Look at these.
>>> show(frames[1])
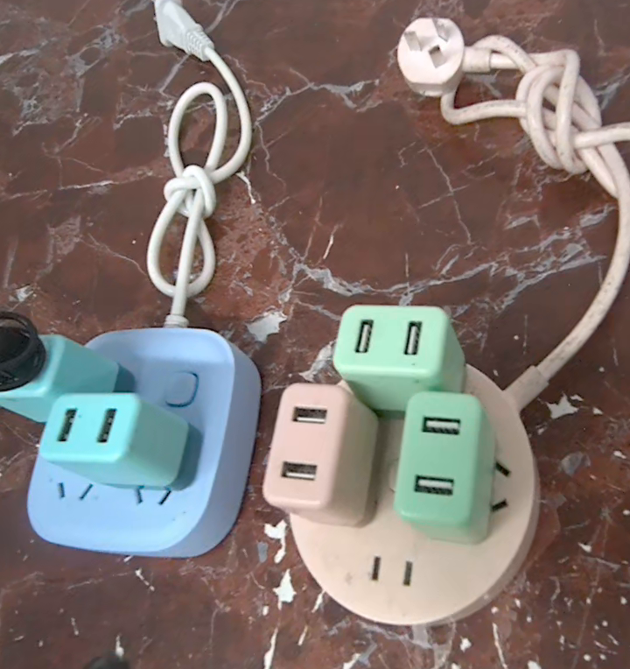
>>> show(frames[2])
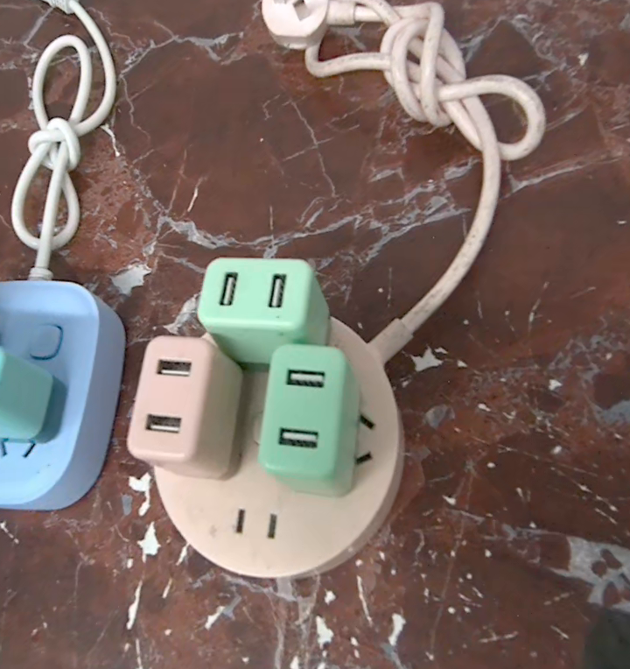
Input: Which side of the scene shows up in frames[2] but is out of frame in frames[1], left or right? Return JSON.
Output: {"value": "right"}
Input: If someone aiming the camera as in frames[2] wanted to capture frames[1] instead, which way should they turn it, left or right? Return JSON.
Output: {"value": "left"}
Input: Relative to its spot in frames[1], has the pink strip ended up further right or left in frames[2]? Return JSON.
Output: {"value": "left"}
